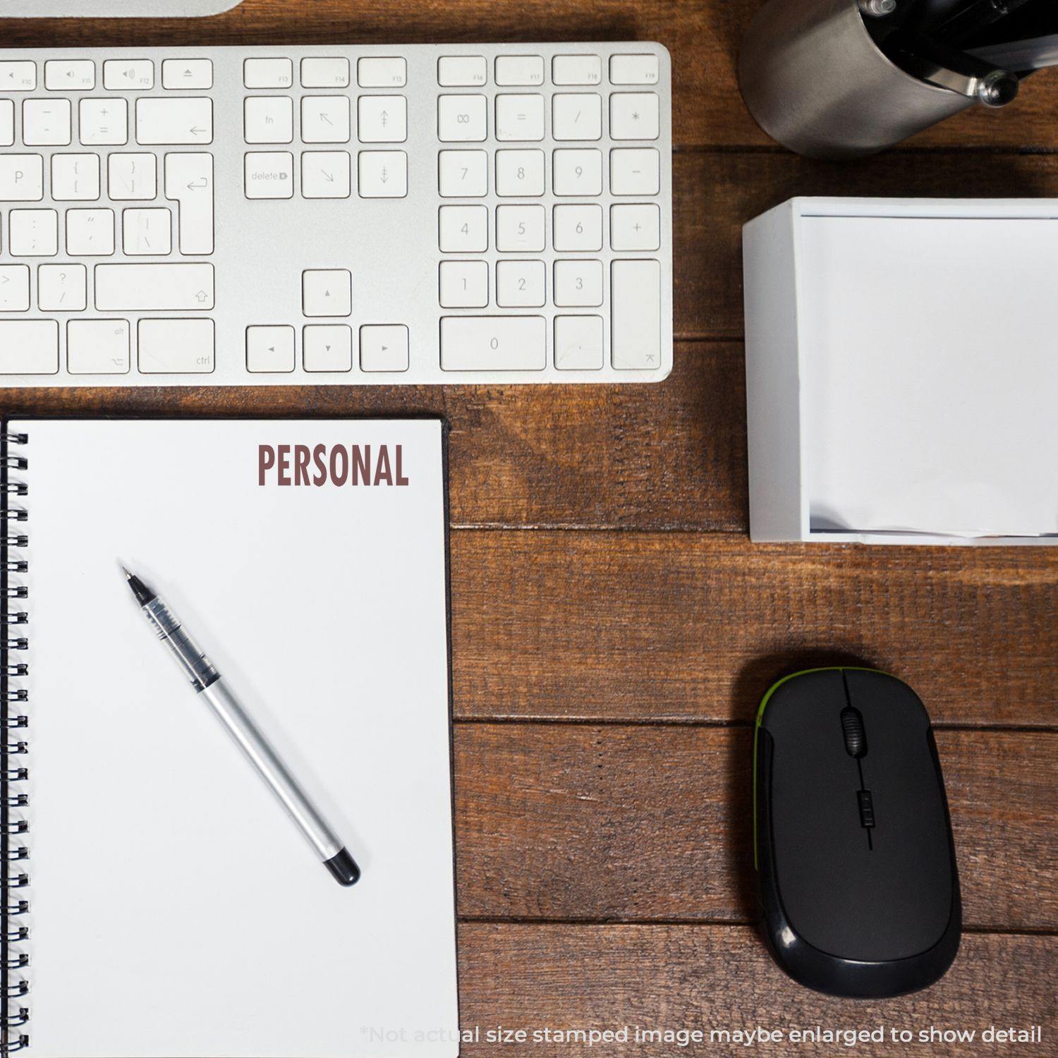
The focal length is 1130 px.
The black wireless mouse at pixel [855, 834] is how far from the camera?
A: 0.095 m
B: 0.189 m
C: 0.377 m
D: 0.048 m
C
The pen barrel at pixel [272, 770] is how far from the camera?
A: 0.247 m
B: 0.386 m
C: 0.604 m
B
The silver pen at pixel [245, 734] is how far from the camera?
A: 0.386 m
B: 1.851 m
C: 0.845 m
A
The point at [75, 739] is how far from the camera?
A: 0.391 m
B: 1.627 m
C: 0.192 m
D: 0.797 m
A
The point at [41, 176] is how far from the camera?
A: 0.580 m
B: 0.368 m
B
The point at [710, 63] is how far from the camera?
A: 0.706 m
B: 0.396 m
B
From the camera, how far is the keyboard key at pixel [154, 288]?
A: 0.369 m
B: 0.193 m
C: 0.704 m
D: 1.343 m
A
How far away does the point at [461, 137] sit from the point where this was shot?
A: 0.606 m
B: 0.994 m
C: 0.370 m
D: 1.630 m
C
